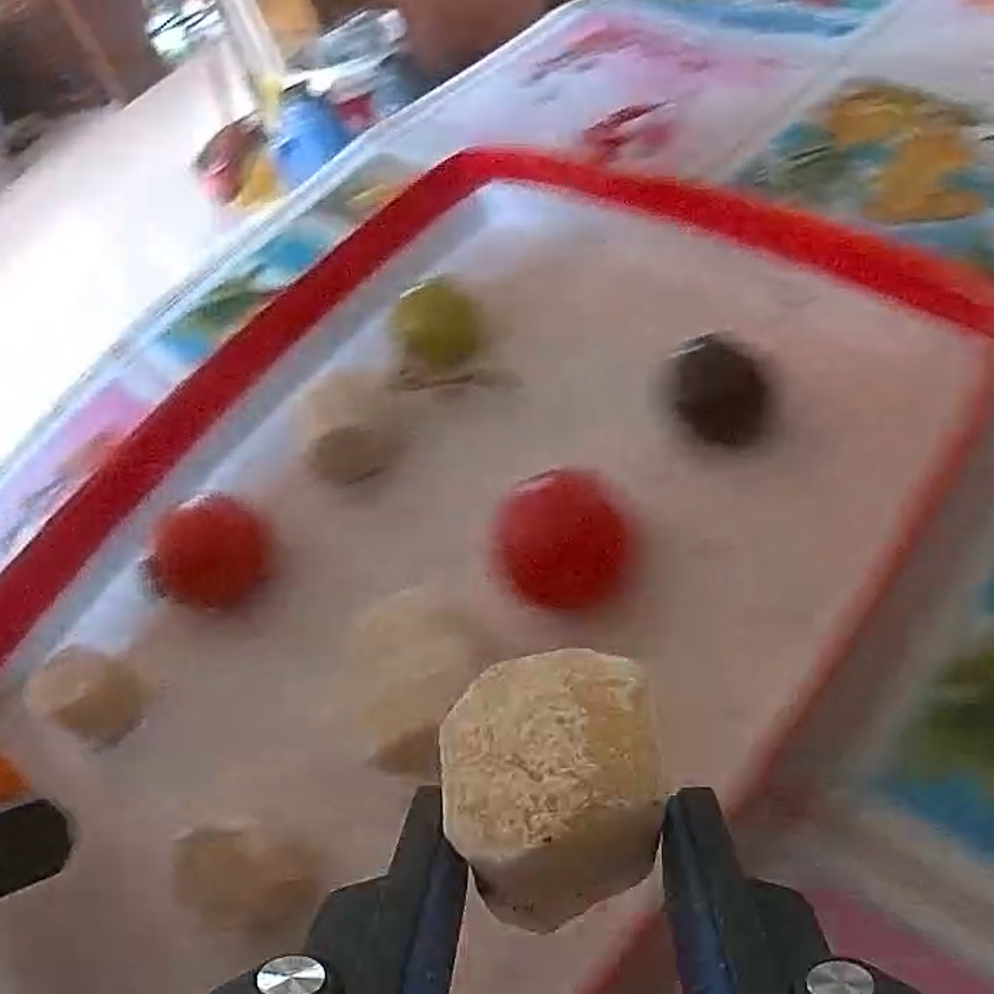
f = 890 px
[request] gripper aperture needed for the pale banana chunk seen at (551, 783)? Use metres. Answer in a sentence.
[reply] It measures about 0.028 m.
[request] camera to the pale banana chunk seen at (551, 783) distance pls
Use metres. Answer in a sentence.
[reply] That's 0.107 m.
